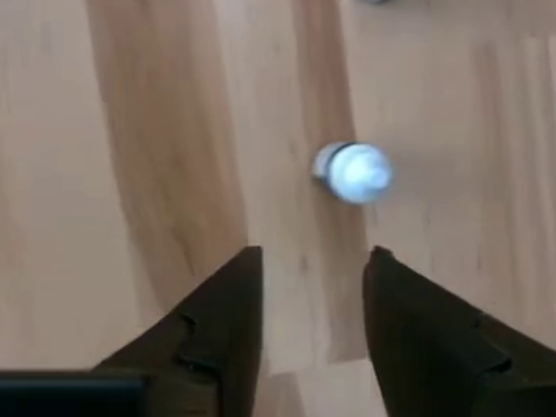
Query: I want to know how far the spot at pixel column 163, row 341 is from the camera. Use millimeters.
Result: In camera coordinates, the spot at pixel column 163, row 341 has a depth of 66 mm.
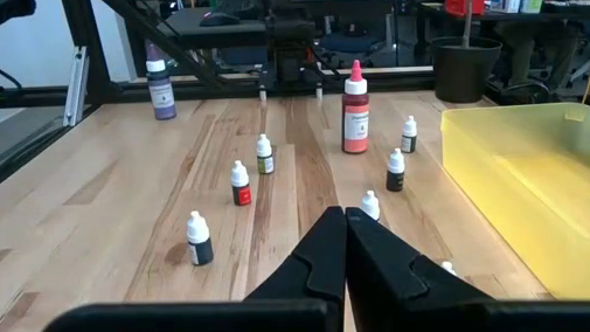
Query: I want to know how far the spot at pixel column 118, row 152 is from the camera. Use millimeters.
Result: In camera coordinates, the spot at pixel column 118, row 152 has a depth of 544 mm.
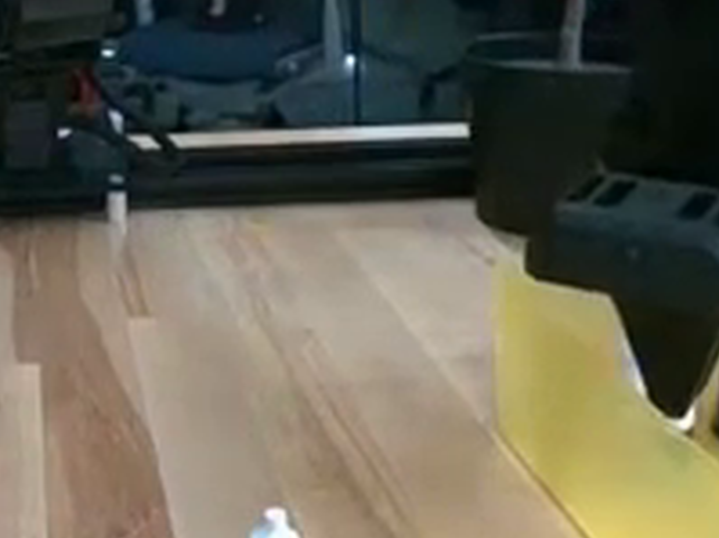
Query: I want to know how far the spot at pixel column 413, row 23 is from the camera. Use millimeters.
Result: In camera coordinates, the spot at pixel column 413, row 23 has a depth of 3180 mm.
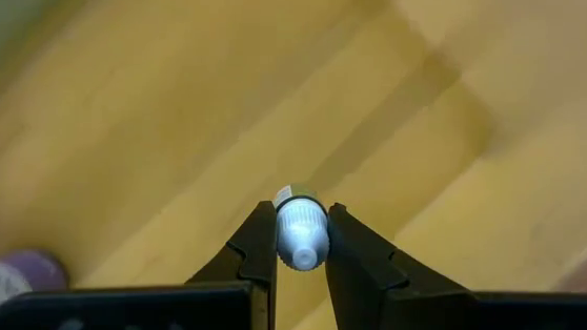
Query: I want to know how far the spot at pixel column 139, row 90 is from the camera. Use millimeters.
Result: In camera coordinates, the spot at pixel column 139, row 90 has a depth of 151 mm.
